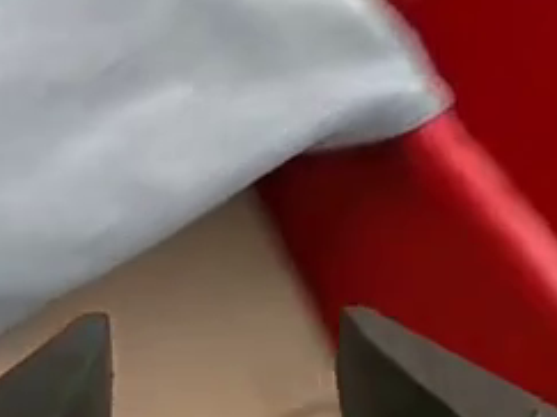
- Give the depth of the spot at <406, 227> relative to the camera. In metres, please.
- 0.334 metres
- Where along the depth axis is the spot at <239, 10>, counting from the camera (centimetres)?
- 32.2 centimetres
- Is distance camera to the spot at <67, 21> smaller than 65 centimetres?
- Yes
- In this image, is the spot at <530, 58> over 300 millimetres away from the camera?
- Yes
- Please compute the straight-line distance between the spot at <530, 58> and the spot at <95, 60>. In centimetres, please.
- 49.2 centimetres
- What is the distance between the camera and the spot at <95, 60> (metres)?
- 0.306 metres
